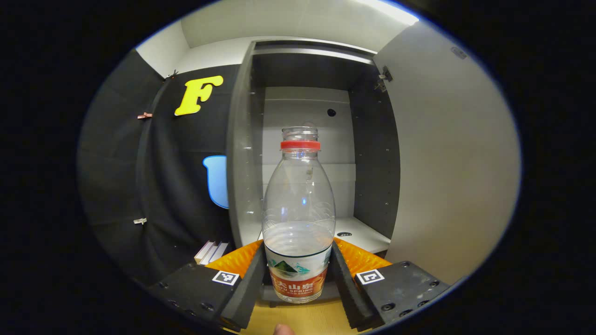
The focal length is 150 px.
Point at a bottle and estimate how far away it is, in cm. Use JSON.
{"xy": [299, 203], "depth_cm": 9.7}
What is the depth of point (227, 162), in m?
0.231
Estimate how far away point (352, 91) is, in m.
0.506
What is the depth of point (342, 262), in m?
0.085
